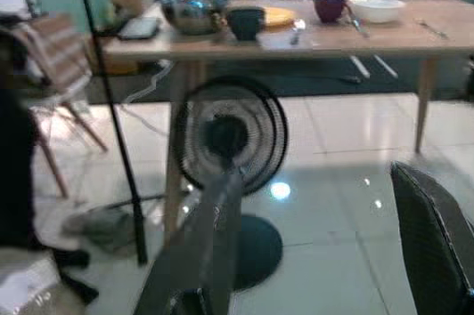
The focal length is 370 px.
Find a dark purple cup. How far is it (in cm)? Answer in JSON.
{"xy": [329, 7], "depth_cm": 92.3}
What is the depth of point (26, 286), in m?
0.629
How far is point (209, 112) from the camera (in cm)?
91.3
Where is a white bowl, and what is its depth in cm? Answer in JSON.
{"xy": [378, 11], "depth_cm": 91.5}
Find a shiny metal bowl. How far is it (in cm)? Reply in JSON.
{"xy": [193, 13], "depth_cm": 81.9}
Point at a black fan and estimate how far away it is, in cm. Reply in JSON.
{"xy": [232, 129], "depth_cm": 92.9}
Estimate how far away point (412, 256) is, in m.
0.089
